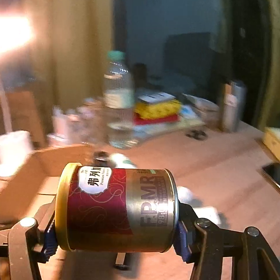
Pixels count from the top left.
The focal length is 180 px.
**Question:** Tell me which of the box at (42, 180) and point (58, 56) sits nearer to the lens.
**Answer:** the box at (42, 180)

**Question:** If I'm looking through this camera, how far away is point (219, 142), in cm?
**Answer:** approximately 45.6 centimeters

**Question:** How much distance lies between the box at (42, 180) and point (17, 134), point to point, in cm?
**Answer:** approximately 14.8 centimeters

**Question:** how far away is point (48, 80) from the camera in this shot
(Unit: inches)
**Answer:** approximately 18.2 inches

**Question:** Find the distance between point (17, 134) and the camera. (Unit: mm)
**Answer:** approximately 354 millimeters

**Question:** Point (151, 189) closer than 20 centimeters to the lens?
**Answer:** yes

